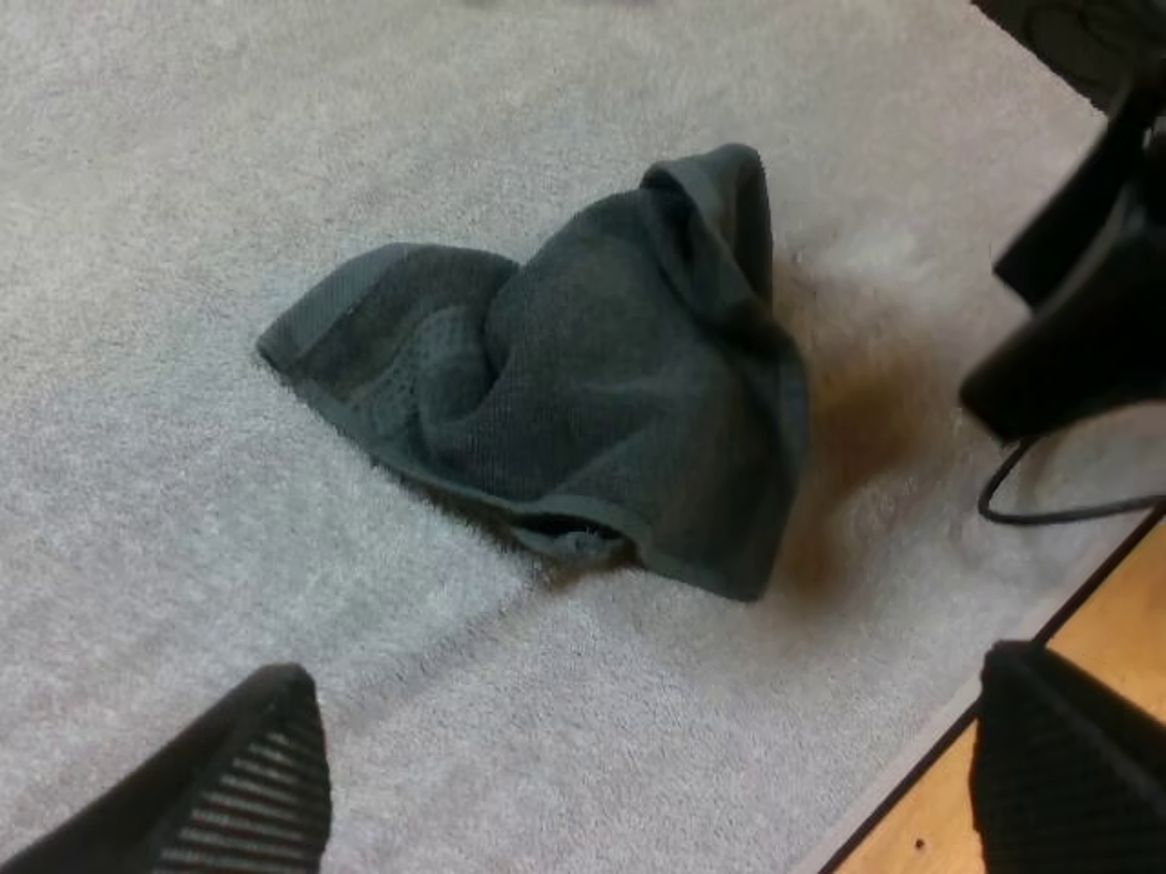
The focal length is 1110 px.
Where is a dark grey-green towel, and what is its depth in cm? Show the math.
Pixel: (602, 396)
Opposite edges: (381, 464), (799, 356)
Size in pixels = √((799 - 381)² + (464 - 356)²) = 432 px
Actual size ≈ 17.9 cm
Depth = focal length · actual size / size in pixels = 1110 · 17.9 / 432 = 46.0 cm
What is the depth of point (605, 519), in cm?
42.9
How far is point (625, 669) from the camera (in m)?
0.415
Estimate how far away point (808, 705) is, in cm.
42.6
